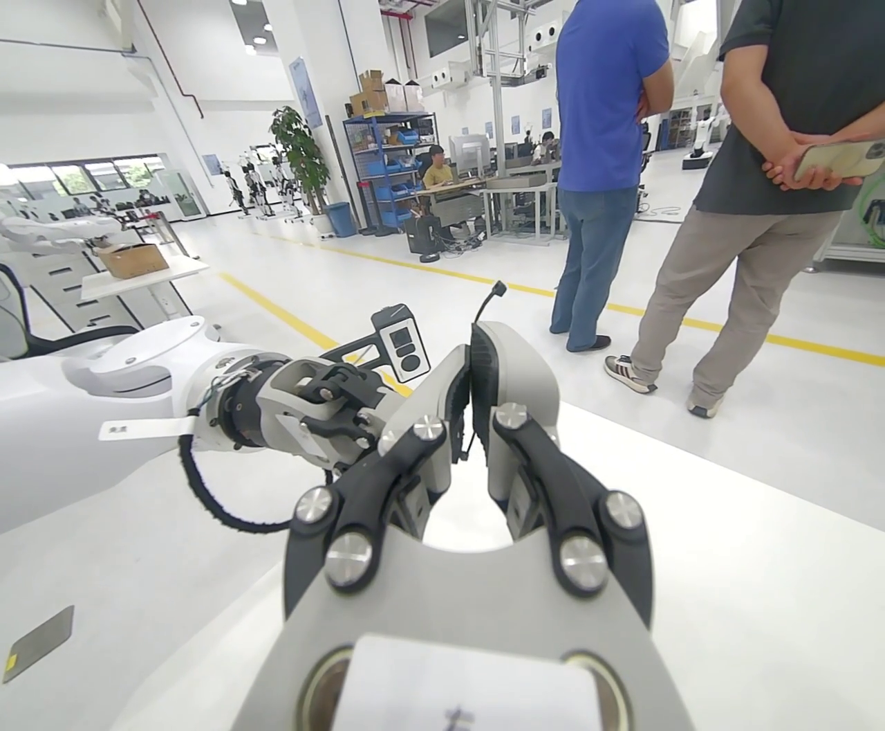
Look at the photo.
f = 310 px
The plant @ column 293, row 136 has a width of 0.52 metres.
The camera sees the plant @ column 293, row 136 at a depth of 4.55 metres.
